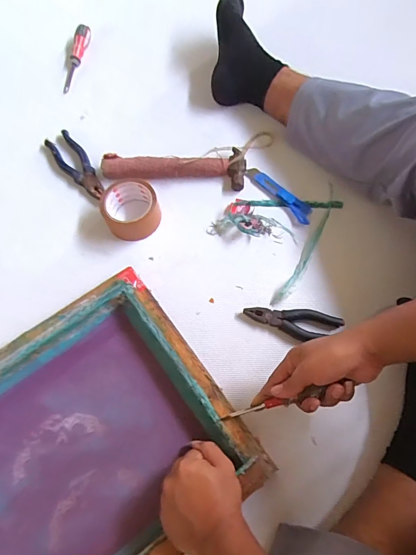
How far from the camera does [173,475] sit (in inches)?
16.69

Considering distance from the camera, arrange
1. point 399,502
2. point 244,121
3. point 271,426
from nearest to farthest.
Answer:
point 399,502 < point 271,426 < point 244,121

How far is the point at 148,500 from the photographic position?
477 mm

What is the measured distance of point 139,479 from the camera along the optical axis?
0.488 metres

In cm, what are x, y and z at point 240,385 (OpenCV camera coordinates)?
(4.7, 15.6, 53.1)

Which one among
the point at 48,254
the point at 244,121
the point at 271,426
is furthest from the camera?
the point at 244,121

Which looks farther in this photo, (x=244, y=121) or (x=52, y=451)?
(x=244, y=121)

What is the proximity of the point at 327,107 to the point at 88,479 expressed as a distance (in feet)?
2.168

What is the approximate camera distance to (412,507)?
405 millimetres

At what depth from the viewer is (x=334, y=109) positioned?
0.595 m

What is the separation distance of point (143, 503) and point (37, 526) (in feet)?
0.448

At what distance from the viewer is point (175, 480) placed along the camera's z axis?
16.48 inches

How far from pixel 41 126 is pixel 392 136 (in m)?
0.645

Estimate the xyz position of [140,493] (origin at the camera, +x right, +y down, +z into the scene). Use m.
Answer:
(-0.089, 0.285, 0.481)

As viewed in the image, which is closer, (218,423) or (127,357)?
(218,423)

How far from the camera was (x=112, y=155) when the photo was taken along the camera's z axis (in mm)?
661

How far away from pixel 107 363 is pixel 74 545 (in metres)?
0.227

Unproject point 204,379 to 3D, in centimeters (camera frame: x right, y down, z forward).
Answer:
(-0.4, 14.2, 50.6)

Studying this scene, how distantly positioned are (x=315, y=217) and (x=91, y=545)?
0.574 m

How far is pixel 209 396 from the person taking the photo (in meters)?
0.497

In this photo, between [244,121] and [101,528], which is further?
[244,121]

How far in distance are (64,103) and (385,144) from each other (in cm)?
61.9

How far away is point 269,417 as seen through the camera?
514mm
